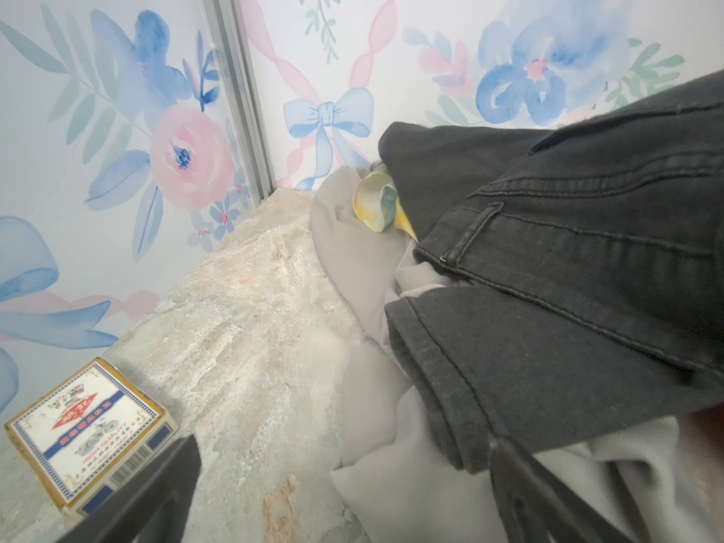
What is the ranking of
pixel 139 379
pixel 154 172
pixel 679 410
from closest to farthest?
pixel 679 410 → pixel 139 379 → pixel 154 172

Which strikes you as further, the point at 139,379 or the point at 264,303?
the point at 264,303

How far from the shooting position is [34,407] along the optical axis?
7.26 inches

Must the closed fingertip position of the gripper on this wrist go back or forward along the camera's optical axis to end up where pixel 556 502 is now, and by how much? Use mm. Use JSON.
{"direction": "back", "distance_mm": 25}

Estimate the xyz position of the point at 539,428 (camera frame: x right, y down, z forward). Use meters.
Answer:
(0.066, 0.056, 0.118)

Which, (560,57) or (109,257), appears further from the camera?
(560,57)

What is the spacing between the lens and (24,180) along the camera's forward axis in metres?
0.226

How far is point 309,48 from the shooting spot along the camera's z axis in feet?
1.363

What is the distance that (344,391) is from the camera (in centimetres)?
20.3

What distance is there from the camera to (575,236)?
0.181 meters

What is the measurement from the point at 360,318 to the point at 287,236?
166 mm

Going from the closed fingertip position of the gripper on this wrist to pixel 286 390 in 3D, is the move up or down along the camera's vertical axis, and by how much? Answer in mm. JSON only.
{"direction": "down", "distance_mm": 26}

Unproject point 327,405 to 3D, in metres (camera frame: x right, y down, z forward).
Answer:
(-0.024, 0.084, 0.202)

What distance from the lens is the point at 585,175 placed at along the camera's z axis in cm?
17.5

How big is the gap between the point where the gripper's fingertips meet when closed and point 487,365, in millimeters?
81

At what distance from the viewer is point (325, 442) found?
7.23 inches

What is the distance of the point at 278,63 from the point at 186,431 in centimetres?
44.8

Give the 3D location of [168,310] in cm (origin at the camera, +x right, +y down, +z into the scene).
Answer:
(-18.6, 3.5, 27.9)

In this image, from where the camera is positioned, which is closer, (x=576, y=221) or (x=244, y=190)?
(x=576, y=221)

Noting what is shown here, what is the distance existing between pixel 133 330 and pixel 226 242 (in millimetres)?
141

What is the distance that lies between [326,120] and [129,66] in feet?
0.801

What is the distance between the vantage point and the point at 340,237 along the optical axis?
34.6cm

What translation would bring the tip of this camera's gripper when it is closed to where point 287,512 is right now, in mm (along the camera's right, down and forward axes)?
(-33, 66, 64)

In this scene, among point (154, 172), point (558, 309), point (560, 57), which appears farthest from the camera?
point (560, 57)

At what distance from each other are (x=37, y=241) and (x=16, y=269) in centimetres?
2.5

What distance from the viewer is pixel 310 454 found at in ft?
0.584

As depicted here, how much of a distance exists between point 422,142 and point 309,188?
25.9cm
